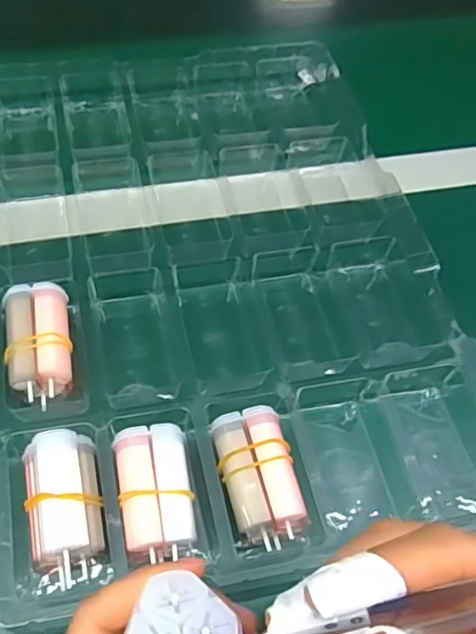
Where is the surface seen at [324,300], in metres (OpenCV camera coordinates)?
(0.055, -0.009, 0.375)

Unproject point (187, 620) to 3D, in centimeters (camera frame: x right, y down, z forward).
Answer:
(-1.6, 9.8, 16.8)

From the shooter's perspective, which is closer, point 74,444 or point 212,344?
point 74,444

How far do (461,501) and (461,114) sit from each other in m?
1.679

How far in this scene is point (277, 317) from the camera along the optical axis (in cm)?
36.5

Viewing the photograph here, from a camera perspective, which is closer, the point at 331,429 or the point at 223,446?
the point at 223,446

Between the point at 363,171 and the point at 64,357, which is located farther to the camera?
the point at 363,171

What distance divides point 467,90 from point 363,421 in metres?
1.643

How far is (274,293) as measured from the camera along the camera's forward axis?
0.373 metres

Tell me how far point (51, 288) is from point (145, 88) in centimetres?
22.6

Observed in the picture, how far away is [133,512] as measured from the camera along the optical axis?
0.255 meters

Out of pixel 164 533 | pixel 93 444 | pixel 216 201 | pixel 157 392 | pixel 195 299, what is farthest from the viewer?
pixel 216 201

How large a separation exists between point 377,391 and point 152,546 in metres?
0.155

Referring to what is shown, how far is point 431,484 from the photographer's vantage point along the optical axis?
0.314 m

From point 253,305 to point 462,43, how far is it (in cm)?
158.4

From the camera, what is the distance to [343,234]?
411 millimetres

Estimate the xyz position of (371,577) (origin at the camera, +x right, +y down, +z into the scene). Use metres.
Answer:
(0.038, 0.075, 0.156)

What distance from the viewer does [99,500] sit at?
0.873 ft

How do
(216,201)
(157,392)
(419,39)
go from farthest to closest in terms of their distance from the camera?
(419,39), (216,201), (157,392)

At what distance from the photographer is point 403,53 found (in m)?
1.765

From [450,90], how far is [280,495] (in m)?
1.735

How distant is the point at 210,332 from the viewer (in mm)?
352

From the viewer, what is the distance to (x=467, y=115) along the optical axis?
1.750 m
